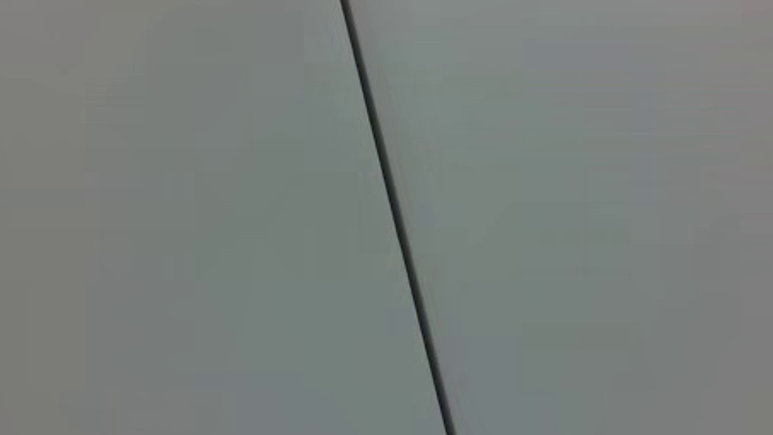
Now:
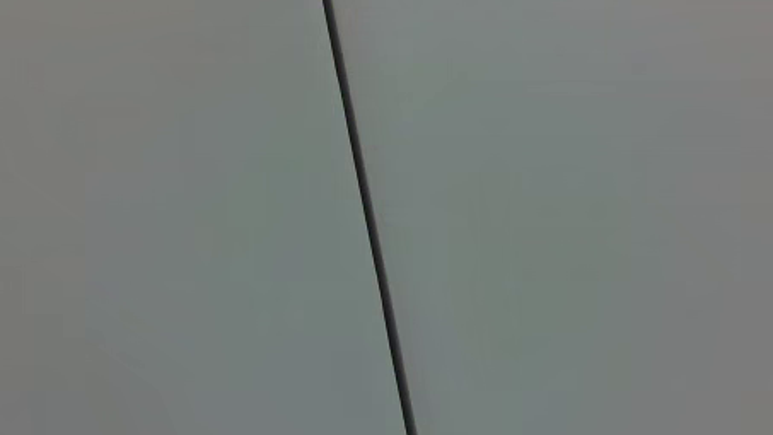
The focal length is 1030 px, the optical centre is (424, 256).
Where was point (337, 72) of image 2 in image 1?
[400, 241]
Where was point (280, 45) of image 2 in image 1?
[345, 218]
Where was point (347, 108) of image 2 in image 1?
[412, 276]
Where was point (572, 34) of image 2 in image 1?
[632, 192]
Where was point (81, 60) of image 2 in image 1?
[153, 249]
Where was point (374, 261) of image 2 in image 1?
[448, 432]
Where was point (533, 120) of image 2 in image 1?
[599, 279]
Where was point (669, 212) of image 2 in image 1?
[746, 366]
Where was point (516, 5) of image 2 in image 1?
[574, 166]
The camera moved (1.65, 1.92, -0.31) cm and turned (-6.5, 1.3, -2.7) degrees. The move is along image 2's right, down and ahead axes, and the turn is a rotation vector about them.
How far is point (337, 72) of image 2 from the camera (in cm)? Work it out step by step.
Match in image 1: (400, 241)
Lens distortion: small
Corrected for the turn = (400, 241) rotated by (6.5, -1.3, 2.7) degrees = (380, 122)
Shift in y = 122 − 72 = 50 px
Pixels from centre = 122 − 256 = -134 px
Depth = (focal length × move down − pixels from centre × move ahead) ÷ shift = (1030 × 1.92 − (-134) × (-0.31)) ÷ 50 = (1977.6 − 41.54) ÷ 50 = 1936.06 ÷ 50 = 38.7 cm
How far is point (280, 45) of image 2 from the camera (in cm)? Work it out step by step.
Match in image 1: (345, 218)
Lens distortion: small
Corrected for the turn = (345, 218) rotated by (6.5, -1.3, 2.7) degrees = (325, 96)
Shift in y = 96 − 45 = 51 px
Pixels from centre = 96 − 256 = -160 px
Depth = (focal length × move down − pixels from centre × move ahead) ÷ shift = (1030 × 1.92 − (-160) × (-0.31)) ÷ 51 = (1977.6 − 49.6) ÷ 51 = 1928 ÷ 51 = 37.8 cm
